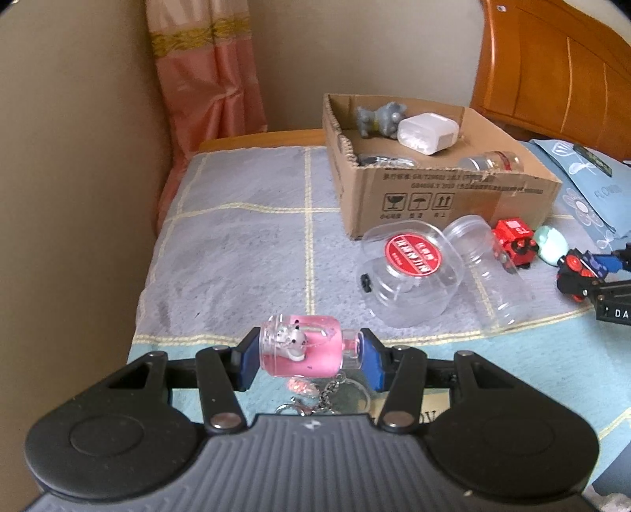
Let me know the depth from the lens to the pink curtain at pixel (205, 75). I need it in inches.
20.1 inches
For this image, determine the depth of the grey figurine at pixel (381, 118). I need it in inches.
14.8 inches
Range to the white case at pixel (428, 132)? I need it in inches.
13.8 inches
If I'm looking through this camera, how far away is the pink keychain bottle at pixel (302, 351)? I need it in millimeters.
126 millimeters
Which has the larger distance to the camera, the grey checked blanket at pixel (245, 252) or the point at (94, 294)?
The point at (94, 294)
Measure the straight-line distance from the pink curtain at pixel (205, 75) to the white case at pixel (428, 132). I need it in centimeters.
48.2 centimeters
